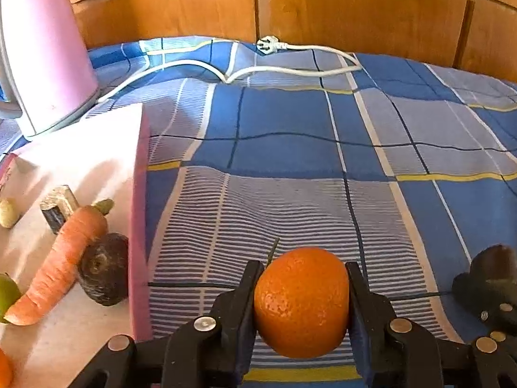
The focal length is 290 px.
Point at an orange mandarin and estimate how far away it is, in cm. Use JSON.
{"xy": [301, 303], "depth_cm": 8.3}
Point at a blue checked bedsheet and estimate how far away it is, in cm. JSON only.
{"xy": [398, 157], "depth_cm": 25.9}
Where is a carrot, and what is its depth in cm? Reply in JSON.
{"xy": [63, 265], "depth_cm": 12.9}
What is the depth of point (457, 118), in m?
0.32
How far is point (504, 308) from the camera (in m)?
0.10
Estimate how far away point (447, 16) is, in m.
0.42
